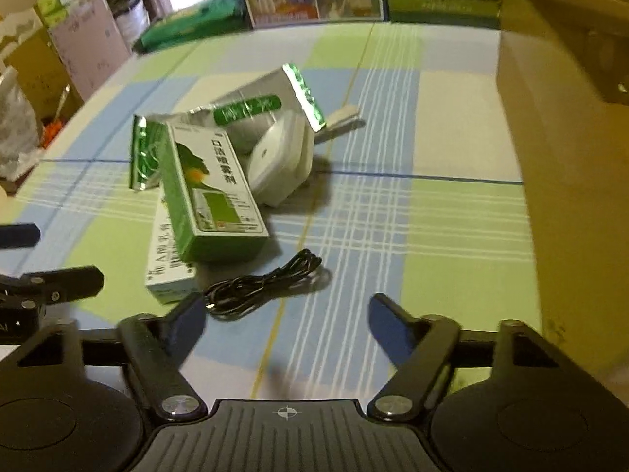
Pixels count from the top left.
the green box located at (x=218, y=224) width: 6.2 cm
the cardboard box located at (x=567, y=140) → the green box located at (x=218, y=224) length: 22.0 cm
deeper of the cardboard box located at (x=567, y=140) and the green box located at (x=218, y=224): The green box
